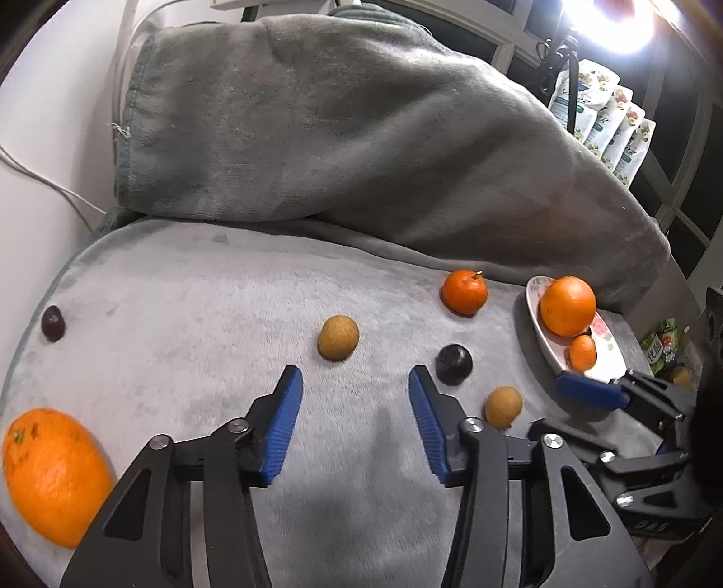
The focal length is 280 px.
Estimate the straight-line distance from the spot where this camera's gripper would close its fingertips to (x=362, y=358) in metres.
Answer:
0.048

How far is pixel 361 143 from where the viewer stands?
0.188 metres

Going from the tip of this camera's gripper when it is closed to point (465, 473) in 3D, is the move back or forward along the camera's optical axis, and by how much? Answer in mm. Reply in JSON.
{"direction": "back", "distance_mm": 67}

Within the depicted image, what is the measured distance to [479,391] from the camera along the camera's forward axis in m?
0.182

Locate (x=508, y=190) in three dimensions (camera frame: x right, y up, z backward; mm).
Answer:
(146, 105, -222)

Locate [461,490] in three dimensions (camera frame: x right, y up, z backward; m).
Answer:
(0.062, -0.112, -0.127)

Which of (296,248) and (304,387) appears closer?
(304,387)

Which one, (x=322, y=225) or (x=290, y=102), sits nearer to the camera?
(x=290, y=102)

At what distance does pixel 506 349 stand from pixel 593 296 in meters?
0.128

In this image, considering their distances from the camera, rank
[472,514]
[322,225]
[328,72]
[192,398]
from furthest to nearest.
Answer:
[322,225] → [328,72] → [192,398] → [472,514]

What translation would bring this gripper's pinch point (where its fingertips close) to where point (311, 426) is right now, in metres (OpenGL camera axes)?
(-0.024, -0.033, -0.008)

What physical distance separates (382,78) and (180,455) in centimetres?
23.4

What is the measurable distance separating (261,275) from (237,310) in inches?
1.50

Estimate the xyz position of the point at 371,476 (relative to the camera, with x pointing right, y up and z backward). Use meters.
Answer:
(0.008, -0.093, -0.126)

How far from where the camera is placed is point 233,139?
0.184 meters

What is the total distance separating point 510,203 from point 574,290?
109 mm

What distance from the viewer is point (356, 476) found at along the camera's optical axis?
12.4cm

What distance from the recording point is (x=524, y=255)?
285 millimetres

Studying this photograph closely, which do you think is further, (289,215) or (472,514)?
(289,215)

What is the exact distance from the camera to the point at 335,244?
0.254m

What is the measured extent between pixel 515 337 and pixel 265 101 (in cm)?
29.8

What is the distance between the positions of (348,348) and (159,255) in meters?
0.173

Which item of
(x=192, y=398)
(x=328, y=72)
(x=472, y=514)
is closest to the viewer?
(x=472, y=514)

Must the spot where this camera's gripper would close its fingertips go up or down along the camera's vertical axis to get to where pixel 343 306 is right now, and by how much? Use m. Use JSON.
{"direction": "up", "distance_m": 0.030}

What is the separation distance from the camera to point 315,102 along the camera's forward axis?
16.7cm

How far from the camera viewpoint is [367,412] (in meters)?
0.152

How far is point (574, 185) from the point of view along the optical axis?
0.677 feet
